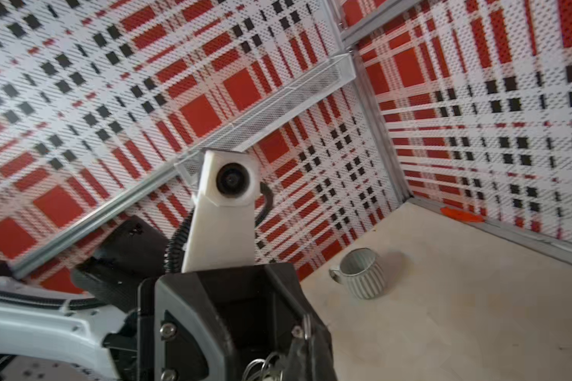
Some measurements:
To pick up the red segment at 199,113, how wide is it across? 6.6cm.
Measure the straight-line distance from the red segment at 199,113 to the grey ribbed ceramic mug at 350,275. 49.2cm.
